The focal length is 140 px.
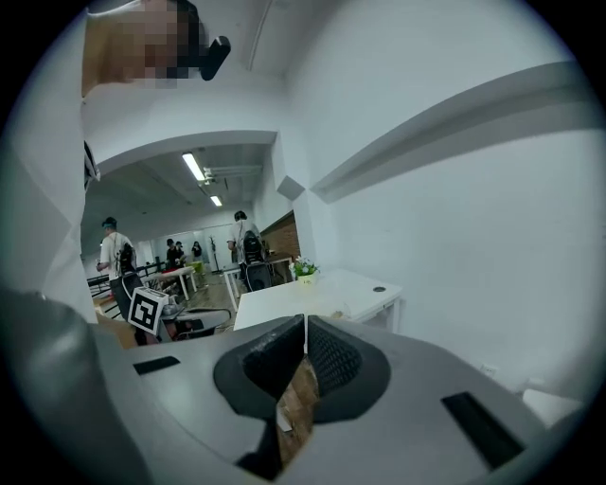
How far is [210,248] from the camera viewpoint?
17.494 feet

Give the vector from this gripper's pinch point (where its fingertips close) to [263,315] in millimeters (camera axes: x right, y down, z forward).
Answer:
(-181, 289, 514)

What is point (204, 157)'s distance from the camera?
107.69 inches

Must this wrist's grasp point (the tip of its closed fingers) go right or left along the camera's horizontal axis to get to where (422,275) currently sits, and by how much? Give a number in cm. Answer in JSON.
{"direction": "right", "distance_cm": 63.0}

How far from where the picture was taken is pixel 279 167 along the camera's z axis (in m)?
1.306

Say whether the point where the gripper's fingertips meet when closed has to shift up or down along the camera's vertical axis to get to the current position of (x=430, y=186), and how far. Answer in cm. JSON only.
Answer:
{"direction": "up", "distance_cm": 32.1}

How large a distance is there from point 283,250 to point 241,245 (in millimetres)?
1427

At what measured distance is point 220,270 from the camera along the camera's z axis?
18.135 ft

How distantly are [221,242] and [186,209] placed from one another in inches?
81.06

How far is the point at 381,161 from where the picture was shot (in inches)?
28.21

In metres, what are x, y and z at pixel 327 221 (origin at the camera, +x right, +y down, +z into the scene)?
(0.218, -0.207, 1.294)

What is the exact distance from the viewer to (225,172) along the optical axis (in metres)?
3.015

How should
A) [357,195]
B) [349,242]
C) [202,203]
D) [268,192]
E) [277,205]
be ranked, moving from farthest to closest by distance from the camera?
[202,203], [268,192], [277,205], [349,242], [357,195]

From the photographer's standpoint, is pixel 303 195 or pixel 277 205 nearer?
pixel 303 195

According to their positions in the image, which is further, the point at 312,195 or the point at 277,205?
the point at 277,205

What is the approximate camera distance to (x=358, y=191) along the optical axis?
939 mm

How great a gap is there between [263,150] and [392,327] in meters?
3.695

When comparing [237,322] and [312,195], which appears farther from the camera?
[312,195]

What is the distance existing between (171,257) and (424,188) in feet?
18.949

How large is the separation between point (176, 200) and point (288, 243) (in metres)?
5.663

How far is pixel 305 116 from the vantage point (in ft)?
3.429

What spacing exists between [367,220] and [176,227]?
6.850 meters

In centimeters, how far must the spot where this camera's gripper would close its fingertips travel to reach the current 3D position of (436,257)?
77.4

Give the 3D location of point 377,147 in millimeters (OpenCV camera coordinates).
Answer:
(391, -511, 623)

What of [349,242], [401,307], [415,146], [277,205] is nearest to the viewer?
[415,146]

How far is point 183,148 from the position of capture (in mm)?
1045

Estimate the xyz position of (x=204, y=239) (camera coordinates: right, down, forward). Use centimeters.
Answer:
(-408.4, -18.6, 523.9)
